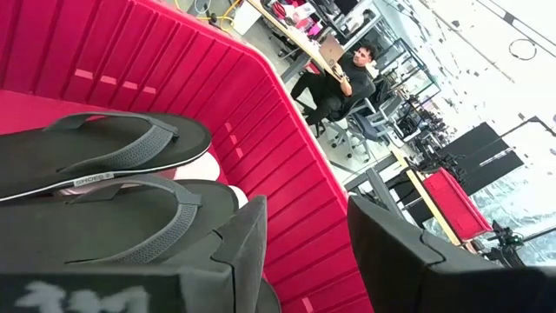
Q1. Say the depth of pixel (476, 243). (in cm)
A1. Pixel (476, 243) sits about 230.6 cm away.

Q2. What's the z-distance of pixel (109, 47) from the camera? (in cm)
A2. Close to 38.9 cm.

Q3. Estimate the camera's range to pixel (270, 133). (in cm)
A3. The camera is 48.9 cm from pixel (270, 133).

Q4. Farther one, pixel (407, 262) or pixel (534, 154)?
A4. Looks like pixel (534, 154).

